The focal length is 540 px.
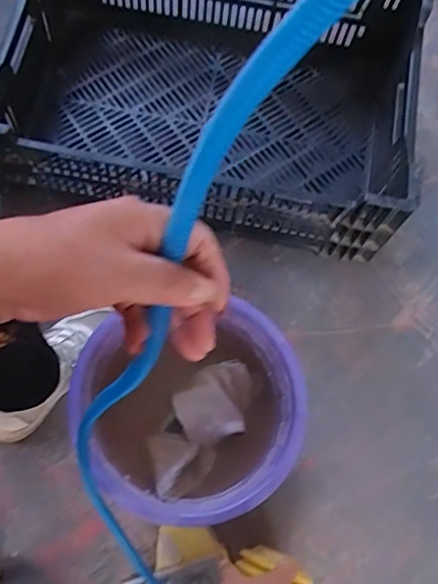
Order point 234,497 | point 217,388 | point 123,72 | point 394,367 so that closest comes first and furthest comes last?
point 234,497, point 217,388, point 394,367, point 123,72

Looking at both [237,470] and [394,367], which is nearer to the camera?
[237,470]

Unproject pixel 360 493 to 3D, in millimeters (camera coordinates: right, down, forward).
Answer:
(196, 281, 760)

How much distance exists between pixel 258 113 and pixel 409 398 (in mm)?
524

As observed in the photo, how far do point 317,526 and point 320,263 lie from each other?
1.262 ft

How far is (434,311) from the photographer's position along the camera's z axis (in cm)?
86.3

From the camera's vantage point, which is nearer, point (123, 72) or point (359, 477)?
point (359, 477)

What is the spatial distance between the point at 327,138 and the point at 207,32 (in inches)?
11.01

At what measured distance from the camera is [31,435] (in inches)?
29.49

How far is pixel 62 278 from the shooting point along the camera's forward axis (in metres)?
0.256

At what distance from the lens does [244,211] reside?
778 mm

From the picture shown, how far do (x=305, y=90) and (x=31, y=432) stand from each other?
716mm

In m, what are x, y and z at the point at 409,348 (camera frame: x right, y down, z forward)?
(0.287, 0.086, 0.838)

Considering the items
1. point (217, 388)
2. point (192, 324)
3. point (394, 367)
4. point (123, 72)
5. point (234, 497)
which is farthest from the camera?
point (123, 72)

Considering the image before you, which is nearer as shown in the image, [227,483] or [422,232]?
[227,483]

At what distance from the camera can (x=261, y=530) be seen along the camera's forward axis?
0.723 meters

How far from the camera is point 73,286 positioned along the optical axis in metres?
0.259

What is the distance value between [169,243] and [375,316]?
0.637 metres

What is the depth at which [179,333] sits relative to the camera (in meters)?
0.311

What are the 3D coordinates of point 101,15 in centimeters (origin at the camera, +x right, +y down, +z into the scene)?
(-20.7, -48.3, 95.4)

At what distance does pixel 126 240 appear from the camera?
265 mm

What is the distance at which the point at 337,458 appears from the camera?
2.531 ft

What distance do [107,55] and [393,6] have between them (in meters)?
0.477
